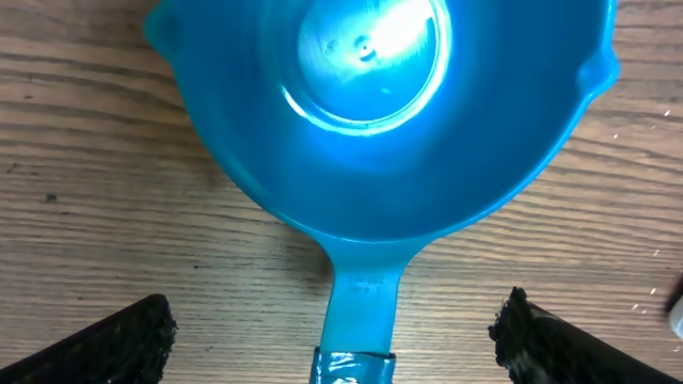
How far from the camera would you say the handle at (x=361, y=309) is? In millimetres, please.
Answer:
That's 92 millimetres.
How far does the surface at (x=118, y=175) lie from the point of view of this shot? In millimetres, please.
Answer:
Around 119 millimetres.
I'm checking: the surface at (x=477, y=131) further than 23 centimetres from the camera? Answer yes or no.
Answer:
no
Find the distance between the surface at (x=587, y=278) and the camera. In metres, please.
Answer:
That's 0.155 metres.
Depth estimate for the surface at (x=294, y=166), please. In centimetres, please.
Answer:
9.5 centimetres from the camera.
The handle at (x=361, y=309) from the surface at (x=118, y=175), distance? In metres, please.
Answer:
Close to 0.095 metres.
